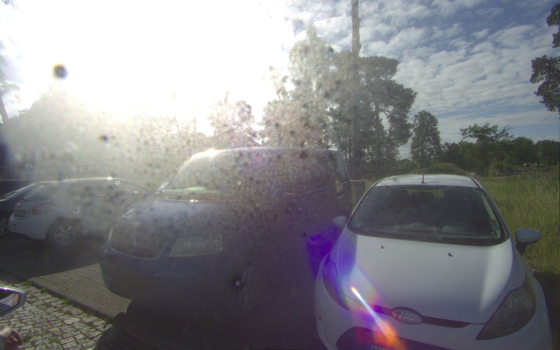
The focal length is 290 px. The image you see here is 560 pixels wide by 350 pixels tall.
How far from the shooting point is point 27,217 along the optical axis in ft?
20.0

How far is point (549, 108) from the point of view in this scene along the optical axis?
114ft

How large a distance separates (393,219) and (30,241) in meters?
8.25

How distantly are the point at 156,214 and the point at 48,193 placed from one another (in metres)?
4.86

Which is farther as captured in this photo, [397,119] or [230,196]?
[397,119]

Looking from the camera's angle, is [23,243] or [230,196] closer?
[230,196]

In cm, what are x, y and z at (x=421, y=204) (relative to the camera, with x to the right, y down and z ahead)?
(223, 37, 455)

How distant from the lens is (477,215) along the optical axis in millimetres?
3618

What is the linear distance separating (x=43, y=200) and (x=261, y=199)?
5.66 meters

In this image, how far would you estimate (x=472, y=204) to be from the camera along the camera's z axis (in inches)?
166

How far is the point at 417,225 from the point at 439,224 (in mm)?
754

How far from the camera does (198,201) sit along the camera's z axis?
3157mm

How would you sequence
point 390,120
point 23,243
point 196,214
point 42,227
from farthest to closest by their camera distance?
1. point 390,120
2. point 23,243
3. point 42,227
4. point 196,214

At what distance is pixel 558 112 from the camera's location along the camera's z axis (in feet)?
112

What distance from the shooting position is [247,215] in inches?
121

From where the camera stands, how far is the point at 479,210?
3.63m

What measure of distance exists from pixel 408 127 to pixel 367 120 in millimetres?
6252

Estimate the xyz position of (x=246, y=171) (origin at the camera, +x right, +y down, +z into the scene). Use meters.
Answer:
(-0.59, -0.16, 5.00)

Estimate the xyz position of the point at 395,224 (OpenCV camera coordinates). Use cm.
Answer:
(161, 59, 400)

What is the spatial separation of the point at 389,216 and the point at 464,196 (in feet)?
3.16

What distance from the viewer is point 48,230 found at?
239 inches

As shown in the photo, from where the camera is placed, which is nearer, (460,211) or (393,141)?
(460,211)

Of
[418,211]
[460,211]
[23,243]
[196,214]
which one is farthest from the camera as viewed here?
[23,243]
